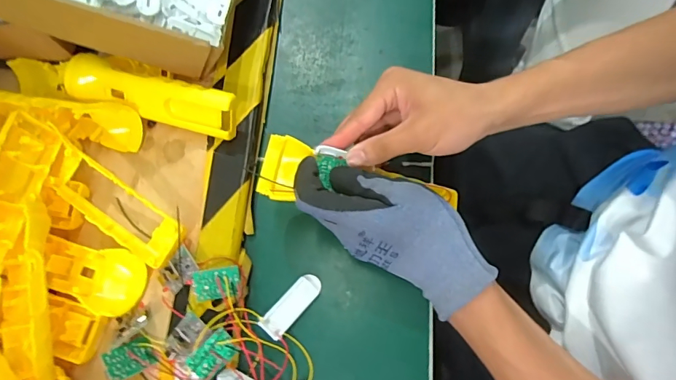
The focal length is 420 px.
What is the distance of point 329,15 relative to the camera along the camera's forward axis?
0.434 metres

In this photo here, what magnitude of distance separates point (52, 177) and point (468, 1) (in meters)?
0.969

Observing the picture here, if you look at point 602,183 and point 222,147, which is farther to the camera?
point 602,183

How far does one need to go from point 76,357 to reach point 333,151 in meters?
0.261

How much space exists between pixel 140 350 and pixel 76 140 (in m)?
0.206

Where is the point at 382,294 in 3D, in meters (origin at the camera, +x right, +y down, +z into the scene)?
(0.037, 0.087, 0.353)

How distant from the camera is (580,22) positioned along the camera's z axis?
0.617m

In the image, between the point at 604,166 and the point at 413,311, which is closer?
the point at 413,311

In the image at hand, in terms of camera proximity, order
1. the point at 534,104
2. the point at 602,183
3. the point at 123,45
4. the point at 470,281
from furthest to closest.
1. the point at 602,183
2. the point at 123,45
3. the point at 534,104
4. the point at 470,281

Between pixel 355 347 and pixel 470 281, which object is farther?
pixel 355 347

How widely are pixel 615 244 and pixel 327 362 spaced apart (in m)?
0.273

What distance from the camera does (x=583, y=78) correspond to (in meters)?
0.323

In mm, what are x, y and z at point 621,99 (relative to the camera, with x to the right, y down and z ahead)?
(232, -74, 344)

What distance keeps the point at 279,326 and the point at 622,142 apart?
0.422 m

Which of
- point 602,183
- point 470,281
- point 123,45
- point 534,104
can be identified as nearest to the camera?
point 470,281

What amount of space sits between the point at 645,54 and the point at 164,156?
16.27 inches

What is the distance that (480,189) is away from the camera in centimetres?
52.5

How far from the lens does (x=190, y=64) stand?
383 mm

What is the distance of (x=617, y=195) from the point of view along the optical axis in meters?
0.402

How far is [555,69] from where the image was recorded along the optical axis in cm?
32.4

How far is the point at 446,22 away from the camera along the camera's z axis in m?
1.078

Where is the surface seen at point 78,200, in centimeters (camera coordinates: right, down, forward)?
(-22.3, 0.9, 36.2)

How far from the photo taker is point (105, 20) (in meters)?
0.328
